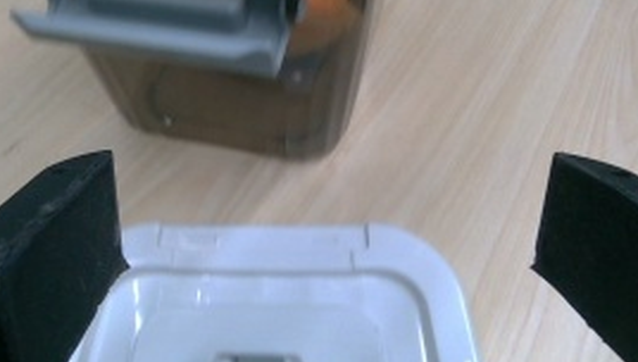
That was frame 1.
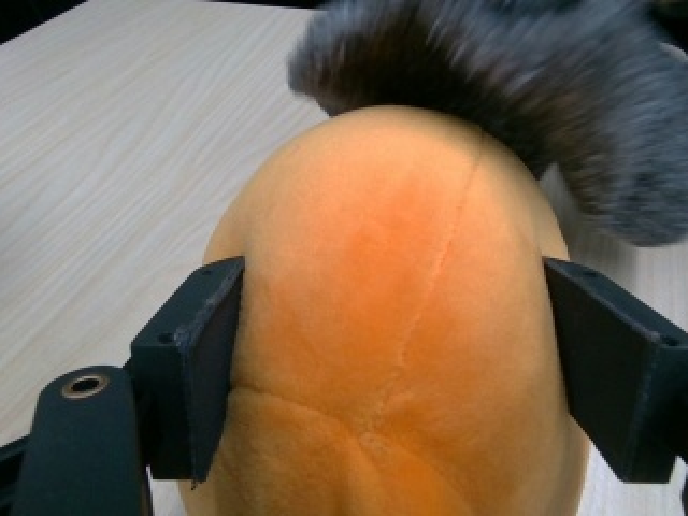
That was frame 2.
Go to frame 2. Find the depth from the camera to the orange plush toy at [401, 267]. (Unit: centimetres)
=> Approximately 8.3 centimetres.
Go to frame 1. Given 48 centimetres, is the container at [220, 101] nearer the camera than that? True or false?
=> True.
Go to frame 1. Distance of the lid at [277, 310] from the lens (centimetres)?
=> Approximately 22.0 centimetres.
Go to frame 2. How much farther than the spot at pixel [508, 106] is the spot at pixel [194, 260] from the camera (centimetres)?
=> Approximately 12.3 centimetres.
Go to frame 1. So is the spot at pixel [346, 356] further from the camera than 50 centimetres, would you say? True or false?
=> False.
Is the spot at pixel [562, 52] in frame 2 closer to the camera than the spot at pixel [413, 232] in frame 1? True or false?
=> True.
